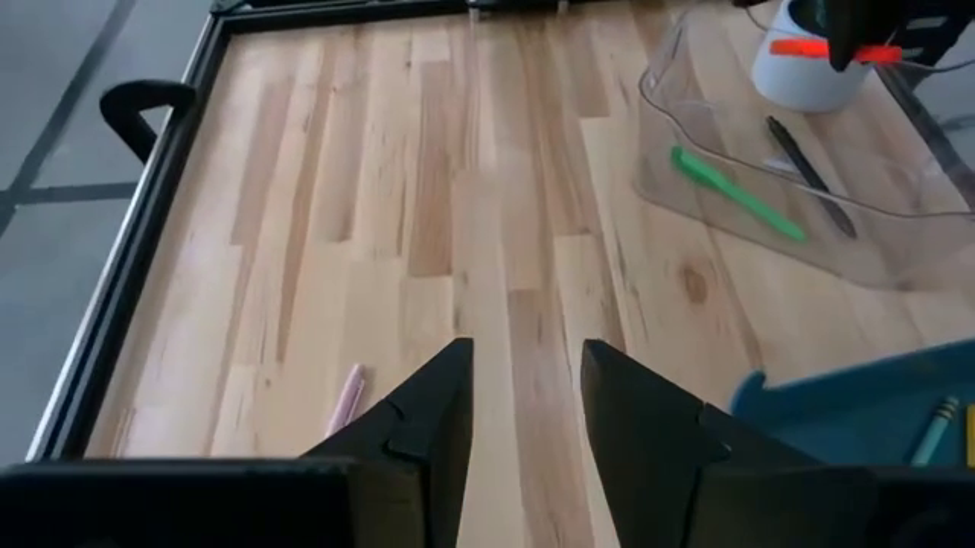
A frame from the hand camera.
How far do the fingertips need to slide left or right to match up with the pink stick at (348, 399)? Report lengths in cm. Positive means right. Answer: -11.6
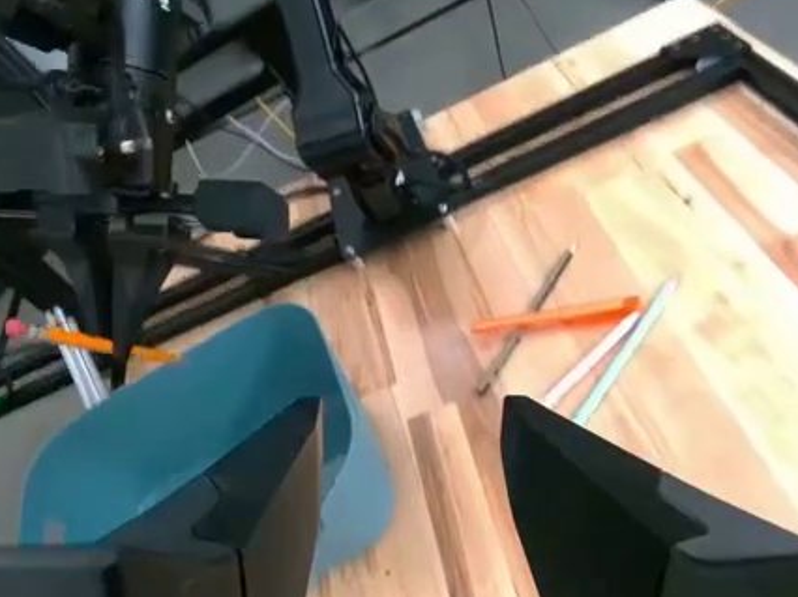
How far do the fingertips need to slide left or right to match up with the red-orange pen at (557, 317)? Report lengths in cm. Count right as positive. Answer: 15.4
